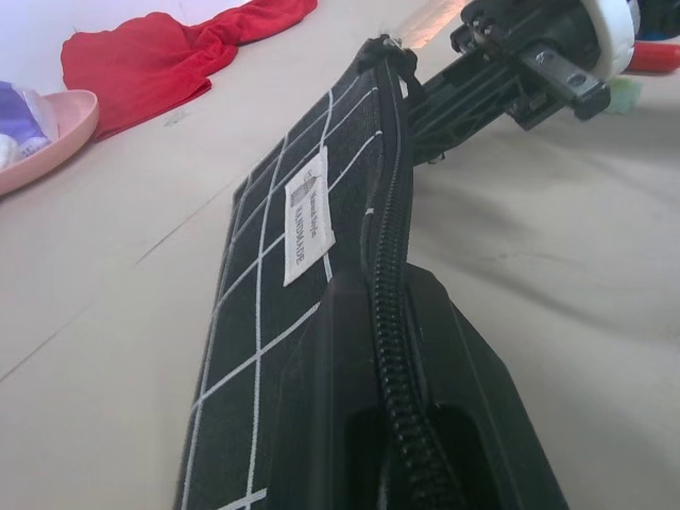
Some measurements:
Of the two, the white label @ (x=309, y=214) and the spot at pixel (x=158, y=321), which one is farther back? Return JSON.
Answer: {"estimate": "spot at pixel (x=158, y=321)"}
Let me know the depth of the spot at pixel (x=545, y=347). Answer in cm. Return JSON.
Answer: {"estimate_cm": 14.3}
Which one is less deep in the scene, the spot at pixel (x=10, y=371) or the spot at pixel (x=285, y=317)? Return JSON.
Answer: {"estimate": "spot at pixel (x=285, y=317)"}
